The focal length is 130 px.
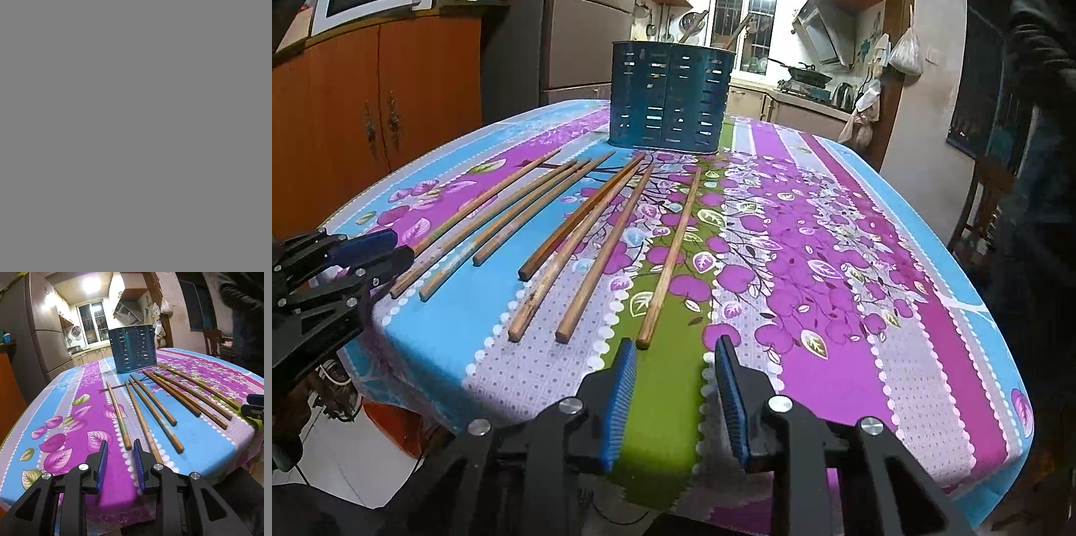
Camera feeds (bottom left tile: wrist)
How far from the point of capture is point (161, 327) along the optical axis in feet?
4.763

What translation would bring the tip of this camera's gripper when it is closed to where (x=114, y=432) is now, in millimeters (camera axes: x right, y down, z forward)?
(-10, -4, 30)

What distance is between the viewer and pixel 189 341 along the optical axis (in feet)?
5.089

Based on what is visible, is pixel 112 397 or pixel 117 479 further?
pixel 112 397

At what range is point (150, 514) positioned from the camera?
68 mm

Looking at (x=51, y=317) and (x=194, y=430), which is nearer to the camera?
(x=194, y=430)

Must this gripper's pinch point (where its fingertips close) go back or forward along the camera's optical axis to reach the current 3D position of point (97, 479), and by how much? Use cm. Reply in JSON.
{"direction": "back", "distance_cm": 6.1}

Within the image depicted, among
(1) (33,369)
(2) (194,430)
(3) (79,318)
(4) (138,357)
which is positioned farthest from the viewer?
(3) (79,318)

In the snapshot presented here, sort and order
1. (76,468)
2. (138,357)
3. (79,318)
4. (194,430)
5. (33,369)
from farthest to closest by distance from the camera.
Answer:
(79,318), (33,369), (138,357), (194,430), (76,468)

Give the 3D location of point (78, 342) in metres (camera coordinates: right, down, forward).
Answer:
(-1.483, -1.794, 3.021)

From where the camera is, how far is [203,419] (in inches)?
5.99

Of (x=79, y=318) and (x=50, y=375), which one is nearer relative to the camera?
(x=50, y=375)

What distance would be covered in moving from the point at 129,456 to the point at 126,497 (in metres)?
0.046

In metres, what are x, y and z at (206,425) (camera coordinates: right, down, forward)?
(0.099, 0.026, 0.142)

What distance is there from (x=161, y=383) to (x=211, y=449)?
0.573 feet

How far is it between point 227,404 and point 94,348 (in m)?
3.270

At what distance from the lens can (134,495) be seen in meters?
0.085

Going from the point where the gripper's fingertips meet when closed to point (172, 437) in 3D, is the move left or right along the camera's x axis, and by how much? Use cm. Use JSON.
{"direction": "right", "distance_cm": 5.8}

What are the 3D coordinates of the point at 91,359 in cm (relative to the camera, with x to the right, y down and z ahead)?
(-102.1, -115.8, 298.5)

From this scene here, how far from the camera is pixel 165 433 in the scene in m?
0.143

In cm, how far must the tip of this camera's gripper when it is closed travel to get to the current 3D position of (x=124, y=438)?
1.7

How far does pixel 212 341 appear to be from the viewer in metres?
1.569

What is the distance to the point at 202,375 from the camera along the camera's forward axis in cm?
28.6

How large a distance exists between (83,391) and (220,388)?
12.79 inches

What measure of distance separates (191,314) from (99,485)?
7.128 feet

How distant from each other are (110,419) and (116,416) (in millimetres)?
11

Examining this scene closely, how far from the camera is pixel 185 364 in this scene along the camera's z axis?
0.387m
